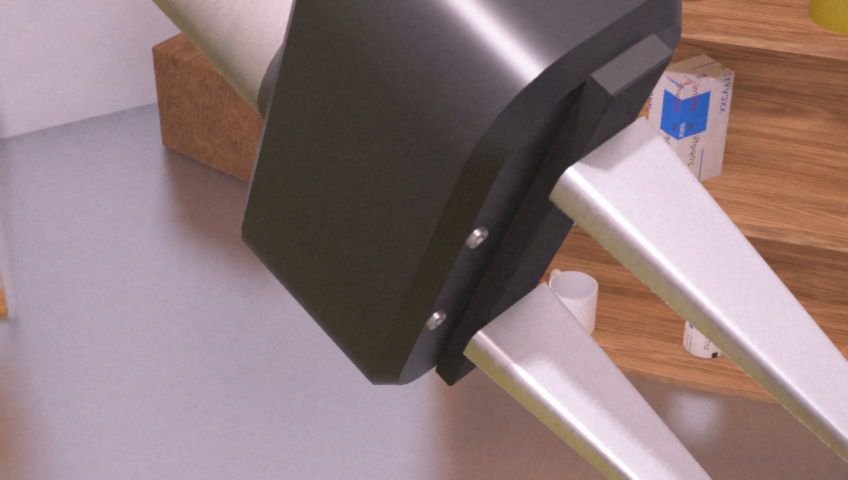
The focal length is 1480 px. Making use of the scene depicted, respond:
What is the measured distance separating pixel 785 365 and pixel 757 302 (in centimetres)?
1.3

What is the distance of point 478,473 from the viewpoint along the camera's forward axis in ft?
6.674

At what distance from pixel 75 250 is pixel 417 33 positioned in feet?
7.499

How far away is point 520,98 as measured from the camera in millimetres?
258

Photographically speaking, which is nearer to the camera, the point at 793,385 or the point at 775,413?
the point at 793,385

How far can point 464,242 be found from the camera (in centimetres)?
28.8

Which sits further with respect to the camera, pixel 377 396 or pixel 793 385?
pixel 377 396

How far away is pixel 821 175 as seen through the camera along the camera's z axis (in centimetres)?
211.7

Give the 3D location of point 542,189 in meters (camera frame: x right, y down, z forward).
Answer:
(0.023, -0.010, 0.289)

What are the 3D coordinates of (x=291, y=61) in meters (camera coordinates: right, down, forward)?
(-0.026, -0.035, 0.292)

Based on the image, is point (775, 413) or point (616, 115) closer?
point (616, 115)

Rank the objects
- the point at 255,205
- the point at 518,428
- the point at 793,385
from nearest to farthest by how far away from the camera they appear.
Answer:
1. the point at 793,385
2. the point at 255,205
3. the point at 518,428

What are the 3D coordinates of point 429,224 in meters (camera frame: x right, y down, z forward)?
(0.001, -0.003, 0.285)

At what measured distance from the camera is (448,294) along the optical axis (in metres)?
0.311

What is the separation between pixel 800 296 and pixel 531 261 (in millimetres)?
2017

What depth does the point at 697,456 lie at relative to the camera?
6.774 feet

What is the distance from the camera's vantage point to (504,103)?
10.16 inches

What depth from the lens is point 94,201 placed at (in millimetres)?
2599

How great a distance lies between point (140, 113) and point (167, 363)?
780 mm

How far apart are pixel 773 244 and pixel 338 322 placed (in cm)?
196.0

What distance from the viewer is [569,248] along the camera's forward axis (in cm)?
233.2

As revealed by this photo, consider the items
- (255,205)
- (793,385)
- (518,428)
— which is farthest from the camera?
(518,428)

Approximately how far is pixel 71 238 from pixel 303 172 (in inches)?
89.17
